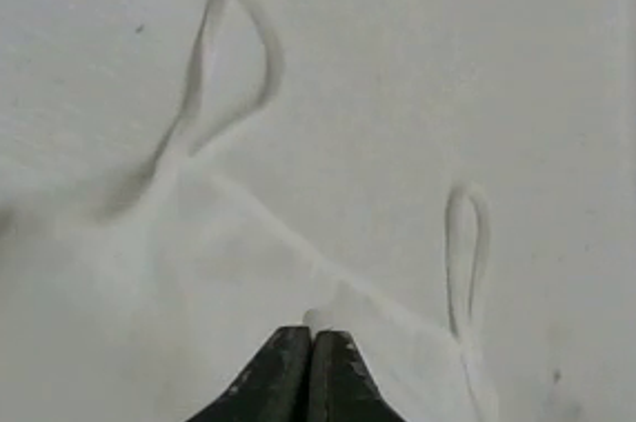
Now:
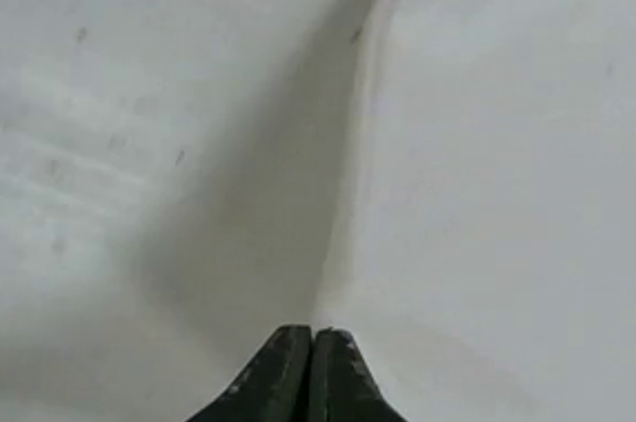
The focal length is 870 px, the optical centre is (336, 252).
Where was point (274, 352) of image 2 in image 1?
on the gripper
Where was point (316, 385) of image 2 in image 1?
on the gripper
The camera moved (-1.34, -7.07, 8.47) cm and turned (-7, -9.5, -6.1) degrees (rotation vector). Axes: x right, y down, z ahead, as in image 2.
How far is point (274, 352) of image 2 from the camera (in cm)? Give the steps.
Same point in image 1: it moves with the camera, so can't triangulate
Depth ≈ 12.9 cm
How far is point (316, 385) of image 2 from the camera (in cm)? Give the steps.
Same point in image 1: it moves with the camera, so can't triangulate
Depth ≈ 11.5 cm
